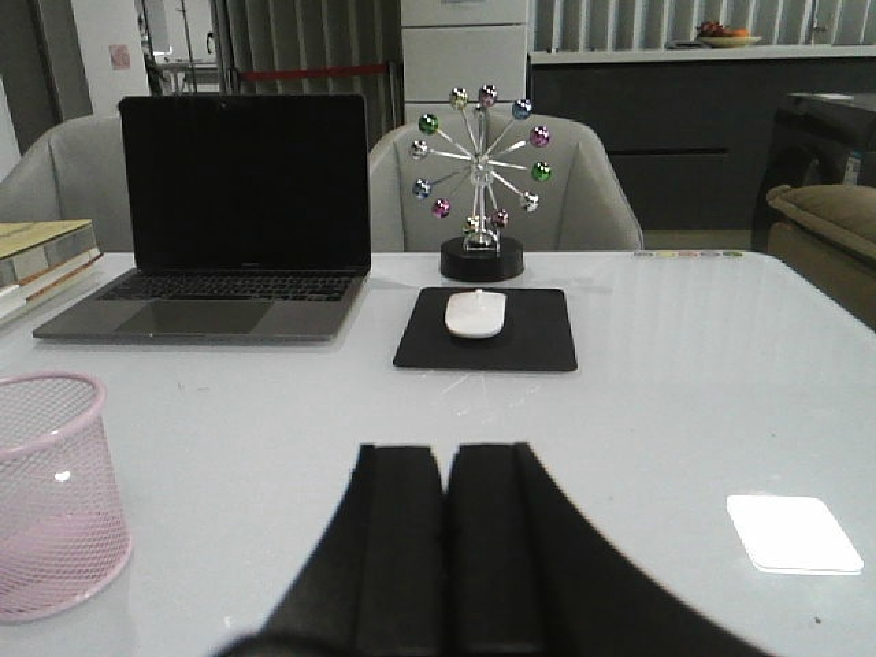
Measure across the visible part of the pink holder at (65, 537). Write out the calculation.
Physical size: about 12.4 cm
Opposite edges: (65, 372), (65, 608)
Apparent size = 608 - 372 = 236 px
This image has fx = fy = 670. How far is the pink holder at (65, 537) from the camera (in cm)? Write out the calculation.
Distance = focal length * physical size / apparent size = 670 * 12.4 / 236 = 35.2 cm
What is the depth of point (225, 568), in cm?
37.6
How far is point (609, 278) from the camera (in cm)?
79.4
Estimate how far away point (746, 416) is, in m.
0.502
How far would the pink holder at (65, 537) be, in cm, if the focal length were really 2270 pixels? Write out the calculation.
Distance = focal length * physical size / apparent size = 2270 * 12.4 / 236 = 119.3 cm
